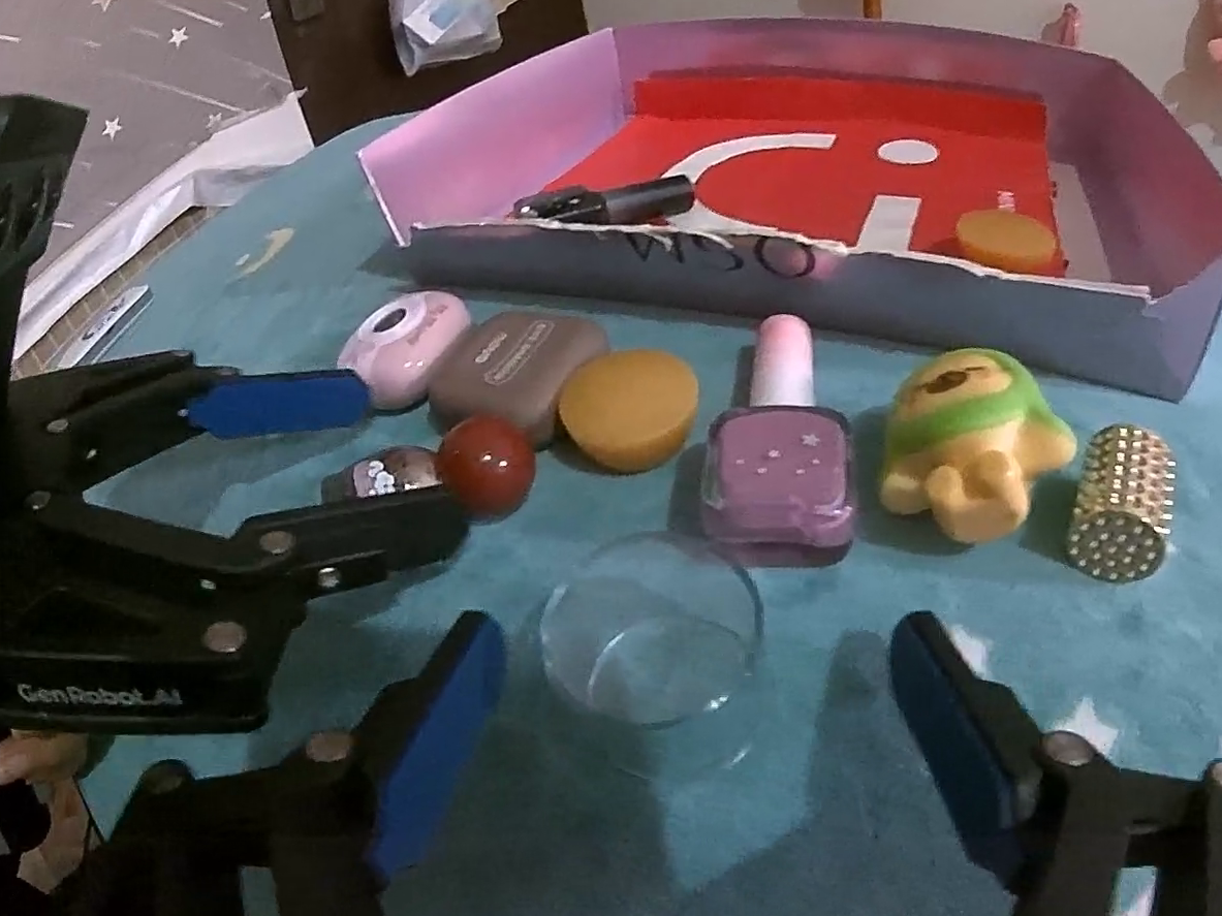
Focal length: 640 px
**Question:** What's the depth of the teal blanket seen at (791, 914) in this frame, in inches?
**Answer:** The depth is 3.6 inches.

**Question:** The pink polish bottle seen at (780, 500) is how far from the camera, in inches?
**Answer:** I'd estimate 5.3 inches.

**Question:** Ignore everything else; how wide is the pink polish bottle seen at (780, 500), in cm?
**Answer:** Something like 3.3 centimetres.

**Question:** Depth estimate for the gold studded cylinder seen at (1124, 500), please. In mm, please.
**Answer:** It's about 115 millimetres away.

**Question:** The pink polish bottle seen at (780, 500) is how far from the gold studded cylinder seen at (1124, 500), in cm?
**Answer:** It comes to 7.8 centimetres.

